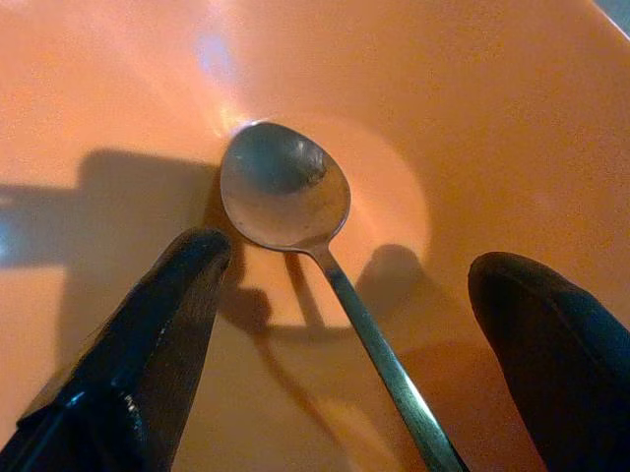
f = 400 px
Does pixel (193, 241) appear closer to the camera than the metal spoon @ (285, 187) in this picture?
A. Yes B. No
A.
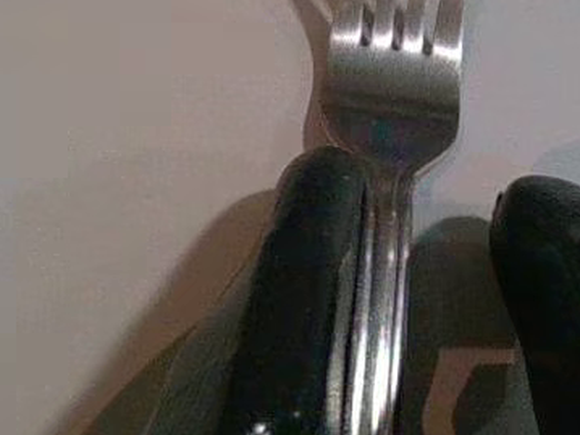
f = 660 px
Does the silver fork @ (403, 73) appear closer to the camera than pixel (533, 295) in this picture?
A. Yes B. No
B.
